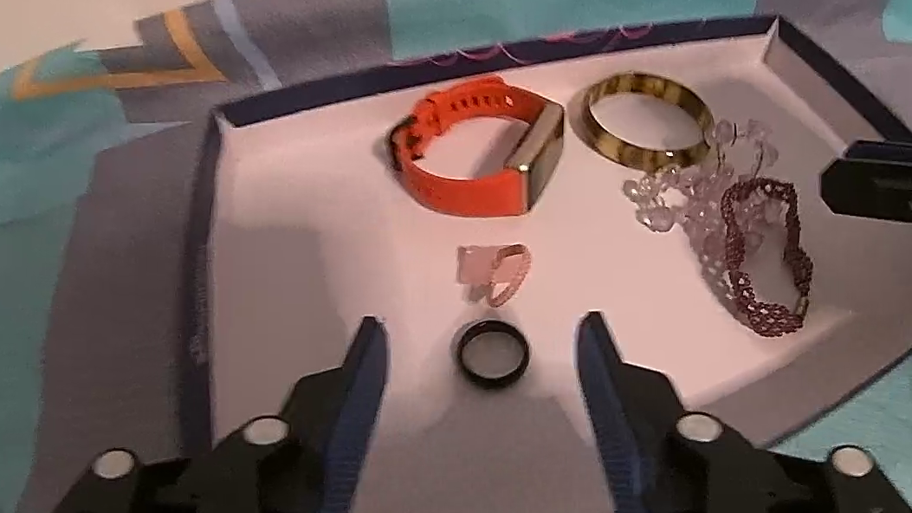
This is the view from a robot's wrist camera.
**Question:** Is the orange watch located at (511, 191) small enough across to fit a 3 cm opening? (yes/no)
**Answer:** no

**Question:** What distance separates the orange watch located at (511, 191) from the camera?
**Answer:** 18 cm

